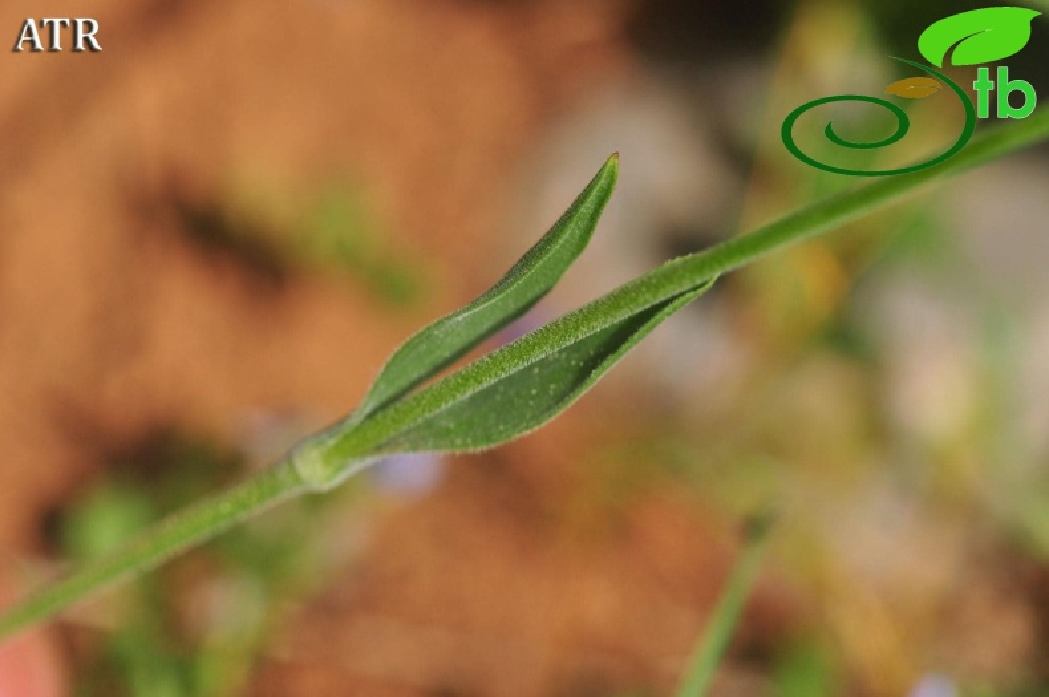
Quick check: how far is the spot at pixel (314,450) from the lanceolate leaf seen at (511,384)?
Around 1.5 centimeters.
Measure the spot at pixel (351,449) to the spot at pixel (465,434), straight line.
Around 0.8 centimeters.
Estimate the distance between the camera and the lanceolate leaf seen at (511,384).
Around 12.0 centimeters.
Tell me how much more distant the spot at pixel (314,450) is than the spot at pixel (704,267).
Around 2.0 centimeters.
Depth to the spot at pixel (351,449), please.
Around 11.9 centimeters.
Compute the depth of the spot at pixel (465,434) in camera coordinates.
Around 12.1 centimeters.
